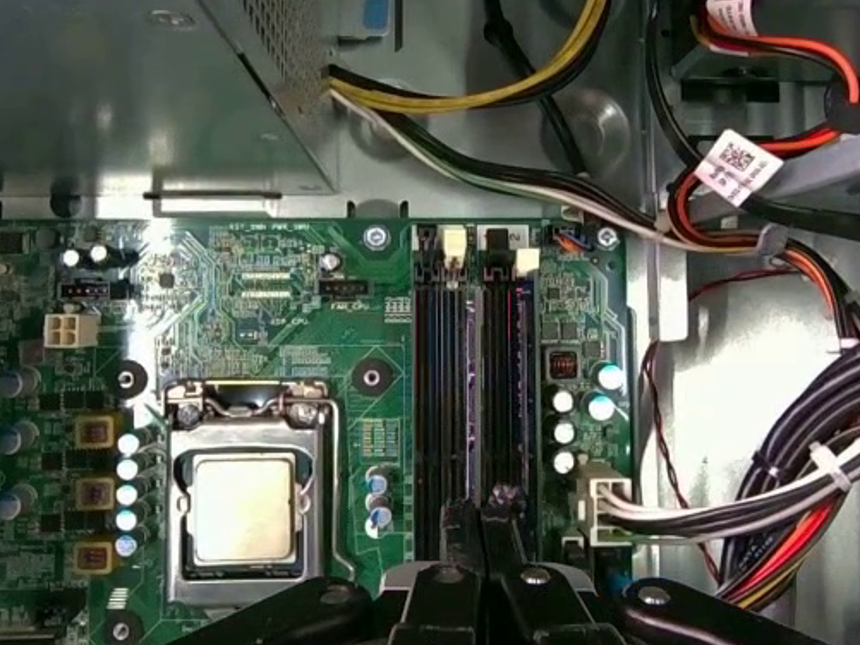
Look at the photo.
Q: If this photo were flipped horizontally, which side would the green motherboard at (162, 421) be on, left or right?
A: right
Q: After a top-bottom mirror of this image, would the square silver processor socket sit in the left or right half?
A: left
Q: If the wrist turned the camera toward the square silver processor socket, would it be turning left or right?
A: left
